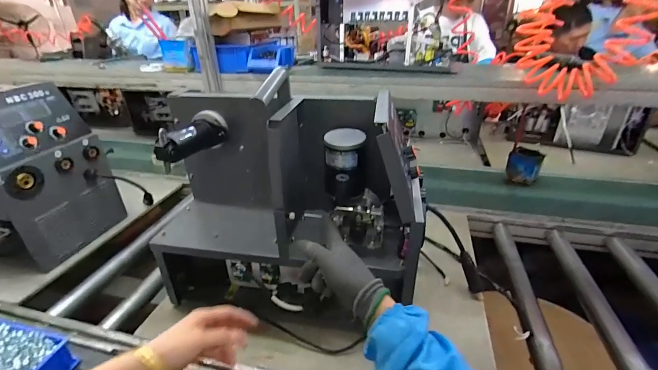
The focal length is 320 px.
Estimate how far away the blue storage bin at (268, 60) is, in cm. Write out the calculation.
Endpoints: (247, 59), (294, 59)
True span ≈ 15.2 cm
Span in pixels = 294 − 247 = 47 px
Distance = focal length × true span ÷ span in pixels = 320 × 15.2 ÷ 47 = 103.5 cm
